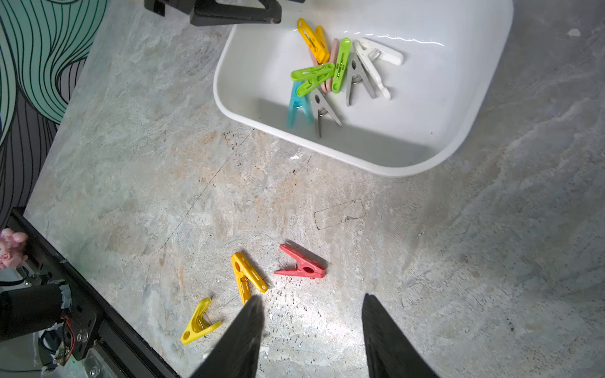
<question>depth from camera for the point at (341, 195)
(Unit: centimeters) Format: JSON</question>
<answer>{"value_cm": 23.0}</answer>
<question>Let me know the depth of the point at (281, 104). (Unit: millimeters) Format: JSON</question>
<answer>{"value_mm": 272}</answer>
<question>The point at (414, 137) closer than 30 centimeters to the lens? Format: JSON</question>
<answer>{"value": true}</answer>
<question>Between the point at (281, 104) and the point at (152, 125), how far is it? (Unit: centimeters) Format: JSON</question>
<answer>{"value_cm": 23.9}</answer>
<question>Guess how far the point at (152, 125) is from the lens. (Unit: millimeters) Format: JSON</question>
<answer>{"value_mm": 352}</answer>
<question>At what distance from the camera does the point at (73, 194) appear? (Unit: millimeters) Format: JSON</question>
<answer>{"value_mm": 394}</answer>
